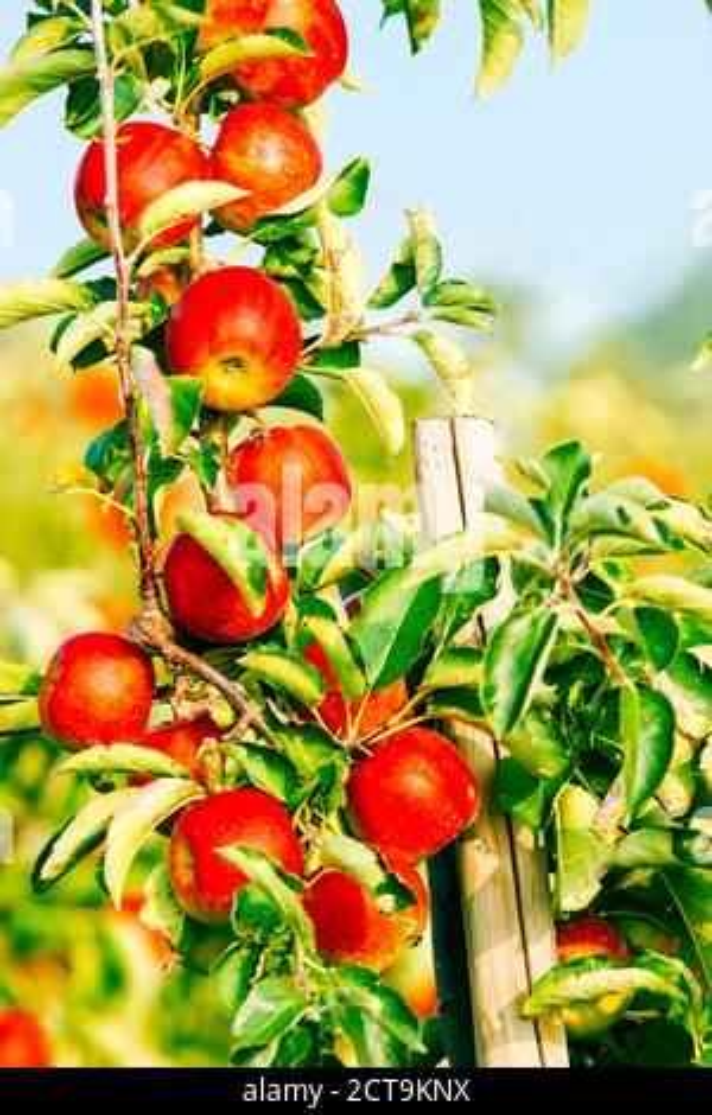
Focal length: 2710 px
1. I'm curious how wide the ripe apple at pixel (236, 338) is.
0.07 m
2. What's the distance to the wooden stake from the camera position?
1.50 m
